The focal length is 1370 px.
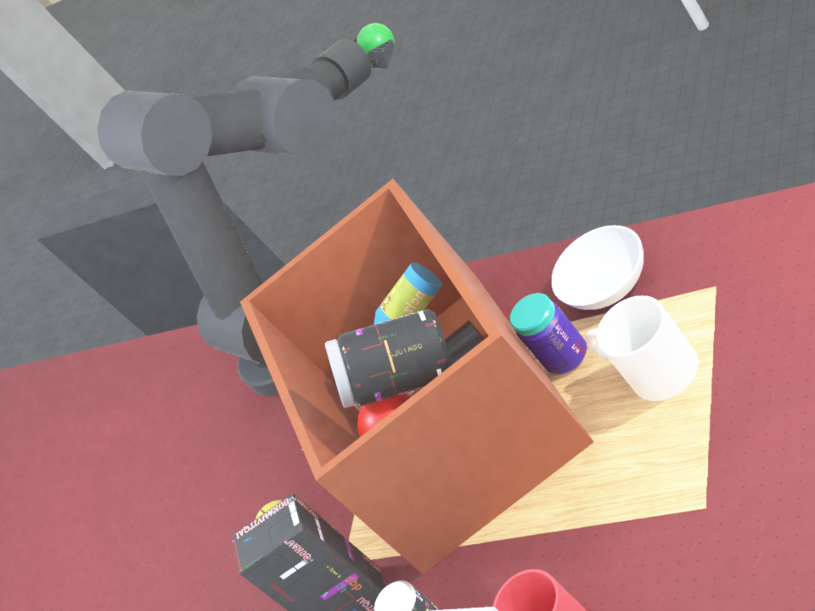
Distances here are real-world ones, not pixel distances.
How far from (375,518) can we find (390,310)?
282mm

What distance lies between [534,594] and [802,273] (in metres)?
0.493

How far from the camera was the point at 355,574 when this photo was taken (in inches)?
62.73

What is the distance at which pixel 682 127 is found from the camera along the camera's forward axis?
3.000 m

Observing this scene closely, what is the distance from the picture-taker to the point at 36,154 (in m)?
4.865

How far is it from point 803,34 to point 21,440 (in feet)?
6.027

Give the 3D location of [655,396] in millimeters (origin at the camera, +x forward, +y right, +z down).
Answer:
(1592, 289, 106)

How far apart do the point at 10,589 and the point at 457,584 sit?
834 mm

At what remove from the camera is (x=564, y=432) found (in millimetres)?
1591

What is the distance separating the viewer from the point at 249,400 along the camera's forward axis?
80.53 inches

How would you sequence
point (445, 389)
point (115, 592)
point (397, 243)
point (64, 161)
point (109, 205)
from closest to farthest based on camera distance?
point (445, 389), point (397, 243), point (115, 592), point (109, 205), point (64, 161)

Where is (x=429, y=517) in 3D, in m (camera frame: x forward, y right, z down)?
(1.593, 0.026, 0.247)

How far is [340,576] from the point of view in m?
1.589

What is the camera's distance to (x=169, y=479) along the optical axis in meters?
2.037

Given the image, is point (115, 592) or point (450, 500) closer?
point (450, 500)

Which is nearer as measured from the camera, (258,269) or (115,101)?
(115,101)

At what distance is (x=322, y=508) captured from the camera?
1810 mm
